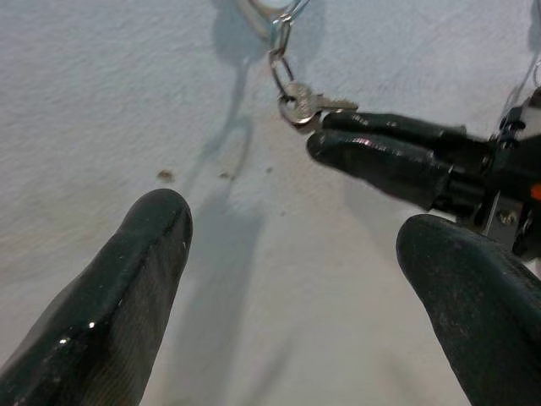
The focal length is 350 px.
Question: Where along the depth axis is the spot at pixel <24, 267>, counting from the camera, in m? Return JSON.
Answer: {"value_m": 0.180}

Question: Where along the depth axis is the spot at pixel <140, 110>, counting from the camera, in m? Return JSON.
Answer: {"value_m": 0.175}

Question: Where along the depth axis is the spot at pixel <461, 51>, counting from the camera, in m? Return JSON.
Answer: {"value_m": 0.243}

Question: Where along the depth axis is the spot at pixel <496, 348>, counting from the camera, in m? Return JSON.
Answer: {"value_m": 0.065}

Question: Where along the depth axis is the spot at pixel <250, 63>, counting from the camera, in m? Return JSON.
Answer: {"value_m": 0.187}

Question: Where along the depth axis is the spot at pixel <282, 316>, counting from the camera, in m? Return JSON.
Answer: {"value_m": 0.273}

